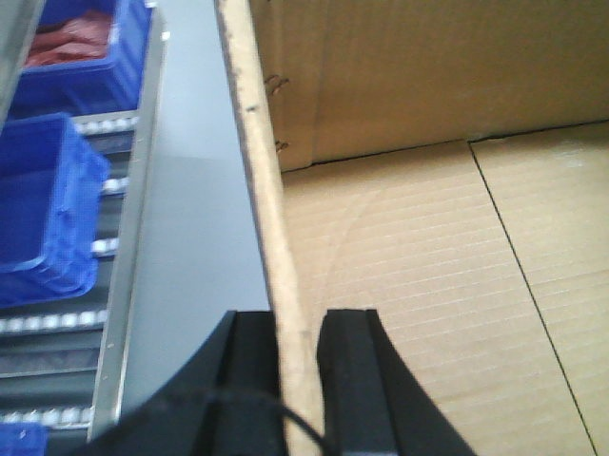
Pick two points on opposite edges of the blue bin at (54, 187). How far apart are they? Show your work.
Physical size ≈ 36.3 cm
Edges: (54, 114), (54, 298)
Apparent size = 298 − 114 = 184 px
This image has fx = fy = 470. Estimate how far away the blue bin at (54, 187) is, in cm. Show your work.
Depth = focal length × physical size ÷ apparent size = 470 × 36.3 ÷ 184 = 92.7 cm
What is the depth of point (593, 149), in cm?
34.4
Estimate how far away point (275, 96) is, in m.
0.253
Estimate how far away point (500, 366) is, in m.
0.279
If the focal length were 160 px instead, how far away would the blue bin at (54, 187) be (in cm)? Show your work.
Depth = focal length × physical size ÷ apparent size = 160 × 36.3 ÷ 184 = 31.6 cm
